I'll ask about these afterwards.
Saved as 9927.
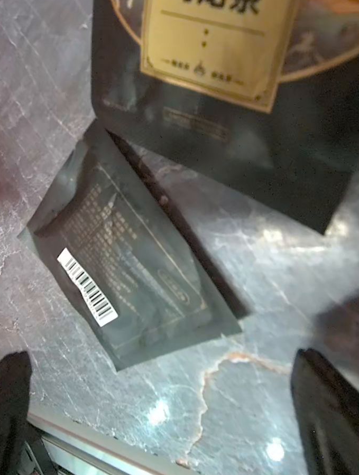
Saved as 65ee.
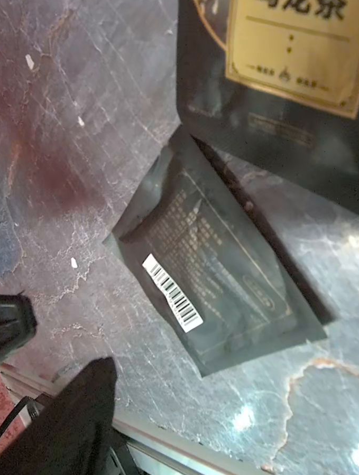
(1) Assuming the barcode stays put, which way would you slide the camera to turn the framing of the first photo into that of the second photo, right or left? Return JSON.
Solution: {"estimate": "left"}
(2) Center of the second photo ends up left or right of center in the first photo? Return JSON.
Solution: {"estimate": "left"}
